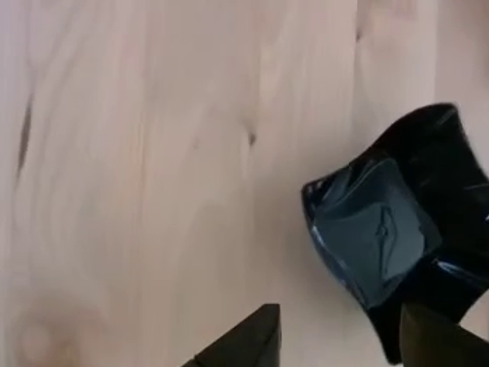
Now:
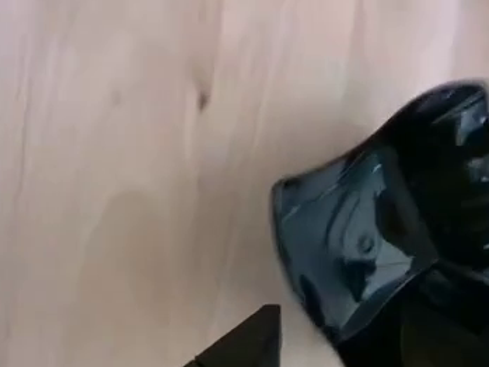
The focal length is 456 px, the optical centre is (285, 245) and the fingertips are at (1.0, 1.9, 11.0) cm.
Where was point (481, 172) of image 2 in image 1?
[466, 174]
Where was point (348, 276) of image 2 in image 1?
[370, 257]
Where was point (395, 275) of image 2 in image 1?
[410, 255]
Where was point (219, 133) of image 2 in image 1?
[265, 160]
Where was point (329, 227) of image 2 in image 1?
[349, 219]
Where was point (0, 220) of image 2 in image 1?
[129, 231]
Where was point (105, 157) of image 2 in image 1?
[191, 184]
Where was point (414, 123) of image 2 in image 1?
[404, 138]
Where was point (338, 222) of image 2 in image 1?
[356, 215]
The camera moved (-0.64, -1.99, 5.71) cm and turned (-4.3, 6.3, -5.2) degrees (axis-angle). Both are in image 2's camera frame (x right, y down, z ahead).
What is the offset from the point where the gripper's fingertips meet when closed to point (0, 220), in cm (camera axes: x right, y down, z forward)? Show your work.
Match in image 1: (129, 231)
Lens distortion: small
Corrected for the turn = (129, 231) rotated by (4.3, -6.3, 5.2) degrees = (73, 178)
Parallax in x = 73 - 0 = 73 px
Pixels from centre = 73 - 285 = -212 px
Depth = (focal length · move right - pixels from centre · move ahead) / parallax = (456 · (-0.64) - (-212) · 5.71) / 73 = (-291.84 - (-1210.52)) / 73 = 918.68 / 73 = 12.6 cm
Right of the camera = (x - centre x) · depth / focal length = (0 - 285) · 12.6 / 456 = -7.9 cm
Down from the camera = (y - centre y) · depth / focal length = (220 - 245) · 12.6 / 456 = -0.7 cm
Offset = (right, down, depth) - fingertips = (-7.9, -0.7, 12.6) - (1.0, 1.9, 11.0) = (-8.9, -2.6, 1.6) cm
Between the fingers? no
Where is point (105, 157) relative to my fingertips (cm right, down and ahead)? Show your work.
Match in image 1: (191, 184)
Lens distortion: small
Corrected for the turn = (191, 184) rotated by (4.3, -6.3, 5.2) degrees = (143, 135)
Parallax in x = 143 - 105 = 38 px
Pixels from centre = 143 - 285 = -142 px
Depth = (focal length · move right - pixels from centre · move ahead) / parallax = (456 · (-0.64) - (-142) · 5.71) / 38 = (-291.84 - (-810.82)) / 38 = 518.98 / 38 = 13.7 cm
Right of the camera = (x - centre x) · depth / focal length = (105 - 285) · 13.7 / 456 = -5.4 cm
Down from the camera = (y - centre y) · depth / focal length = (157 - 245) · 13.7 / 456 = -2.6 cm
Offset = (right, down, depth) - fingertips = (-5.4, -2.6, 13.7) - (1.0, 1.9, 11.0) = (-6.4, -4.5, 2.7) cm
Between the fingers? no
